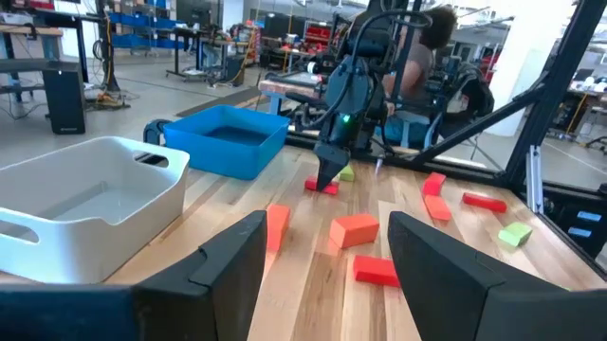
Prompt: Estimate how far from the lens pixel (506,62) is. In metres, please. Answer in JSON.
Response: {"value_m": 3.836}

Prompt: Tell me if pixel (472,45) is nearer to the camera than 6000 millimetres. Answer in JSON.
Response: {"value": true}

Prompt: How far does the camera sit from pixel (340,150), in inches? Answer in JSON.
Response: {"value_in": 19.4}

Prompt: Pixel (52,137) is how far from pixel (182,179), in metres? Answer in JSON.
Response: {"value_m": 3.008}

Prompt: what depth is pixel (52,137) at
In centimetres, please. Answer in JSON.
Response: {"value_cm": 261.1}

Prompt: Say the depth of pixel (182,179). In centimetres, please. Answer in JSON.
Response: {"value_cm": 39.9}

